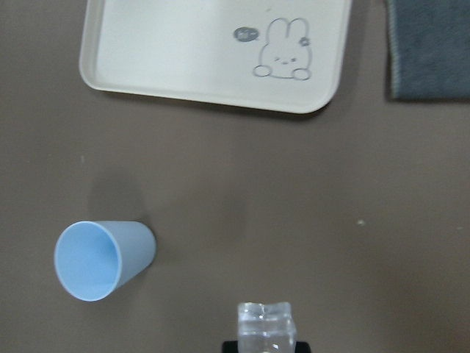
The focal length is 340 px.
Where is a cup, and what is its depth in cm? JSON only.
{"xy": [98, 255], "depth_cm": 37.9}
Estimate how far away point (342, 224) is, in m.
0.335
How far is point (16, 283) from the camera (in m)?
0.454
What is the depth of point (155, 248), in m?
0.391
